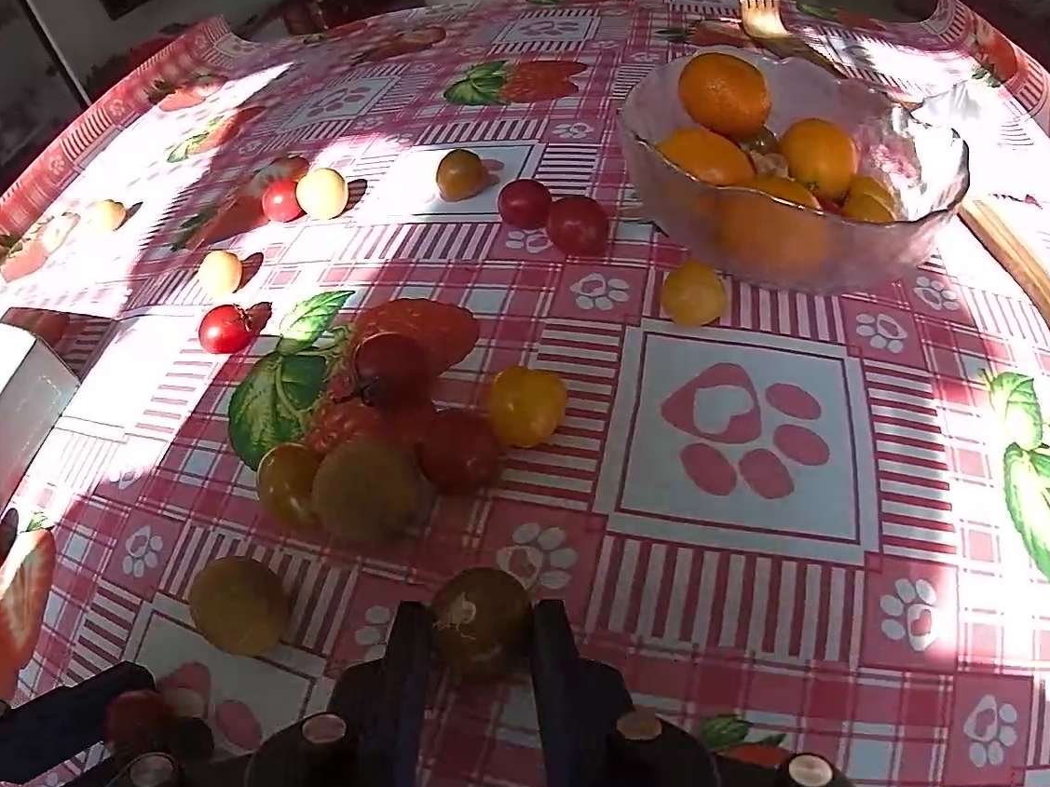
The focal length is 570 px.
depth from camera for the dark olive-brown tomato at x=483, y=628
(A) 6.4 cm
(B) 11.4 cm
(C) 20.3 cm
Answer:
(B)
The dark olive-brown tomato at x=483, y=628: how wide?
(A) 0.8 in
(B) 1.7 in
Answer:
(A)
